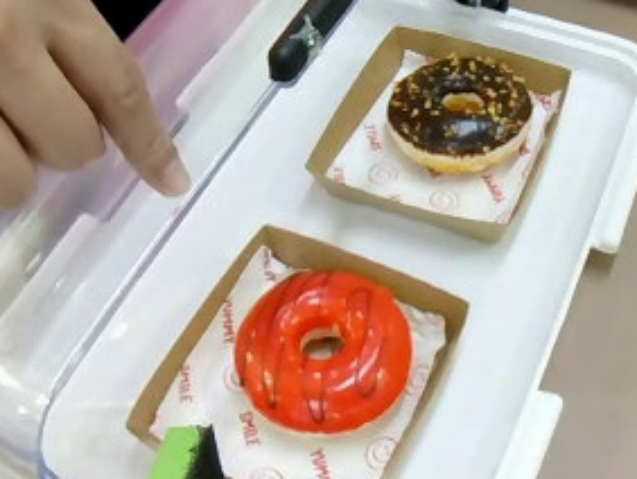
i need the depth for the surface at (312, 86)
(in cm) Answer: Roughly 57.5 centimeters from the viewpoint.
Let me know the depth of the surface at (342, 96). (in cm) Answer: 56.5 centimeters or so.
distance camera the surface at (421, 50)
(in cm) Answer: Somewhere near 56.4 centimeters.
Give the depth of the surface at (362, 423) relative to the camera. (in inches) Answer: Its depth is about 15.8 inches.
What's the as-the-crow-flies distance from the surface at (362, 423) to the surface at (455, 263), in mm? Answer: 125 millimeters or so.
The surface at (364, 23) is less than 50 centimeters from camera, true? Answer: Nope
